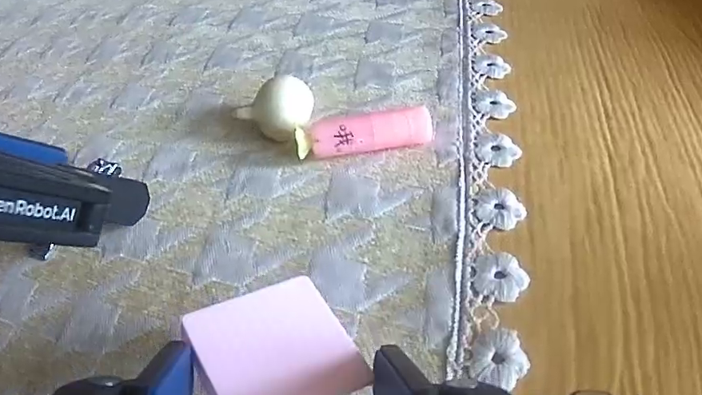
Would a block dropped immediately to the image-right of the cream garlic-shaped toy crowd the space between the cream garlic-shaped toy and the pink tube?
yes
If the cream garlic-shaped toy and the pink block at <273, 352> were slid sideways until both sat on one line of sight from the camera, which would be hidden behind the other, the cream garlic-shaped toy or the pink block at <273, 352>?
the cream garlic-shaped toy
If the image's left-right axis were kept as is, which side of the cream garlic-shaped toy would the pink tube be on: right or left?
right
For a loop over y counting down from height-1 in top-left-origin pixel coordinates, which is reached first, the pink tube or the pink block at <273, 352>?
the pink block
In a depth image where larger numbers mean farther from the camera, which would have the smaller value, the pink tube or the pink block at <273, 352>?
the pink block
